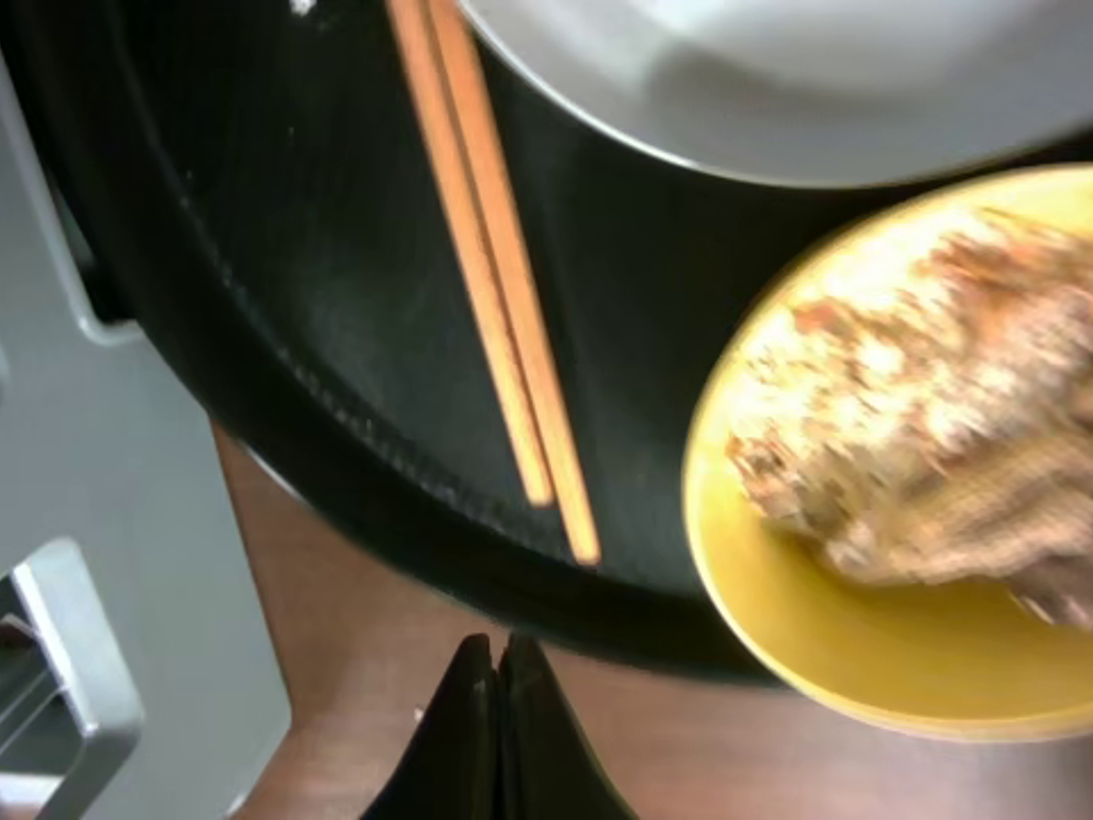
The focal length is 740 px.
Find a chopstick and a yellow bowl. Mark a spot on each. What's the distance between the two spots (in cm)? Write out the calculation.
Chopstick: at (438, 46), depth ≈ 16.2 cm
Yellow bowl: at (927, 659), depth ≈ 17.2 cm
Difference in the image plane ≈ 17.9 cm
Depth difference = 17.2 - 16.2 = 1.0 cm
Straight-line distance = √(difference in the image plane² + depth difference²) = √(17.9² + 1.0²) = 17.9 cm
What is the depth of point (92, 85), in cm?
17.1
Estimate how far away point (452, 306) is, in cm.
18.9
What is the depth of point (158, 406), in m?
0.20
